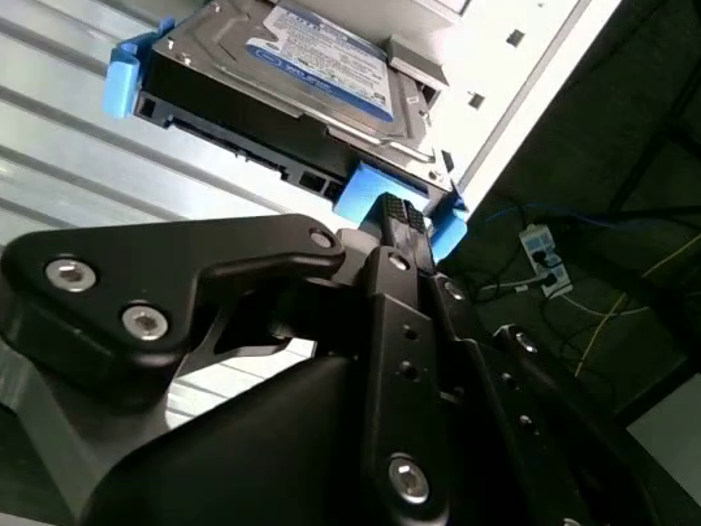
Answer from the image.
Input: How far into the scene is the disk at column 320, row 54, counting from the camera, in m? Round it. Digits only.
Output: 0.21
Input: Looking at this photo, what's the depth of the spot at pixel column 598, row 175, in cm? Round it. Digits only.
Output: 122
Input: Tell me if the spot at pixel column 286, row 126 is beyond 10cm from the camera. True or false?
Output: true
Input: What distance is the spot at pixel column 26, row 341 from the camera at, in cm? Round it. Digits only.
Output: 7
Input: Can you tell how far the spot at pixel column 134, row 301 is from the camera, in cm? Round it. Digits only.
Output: 7
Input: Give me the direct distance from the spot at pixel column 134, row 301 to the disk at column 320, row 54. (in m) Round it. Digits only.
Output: 0.17
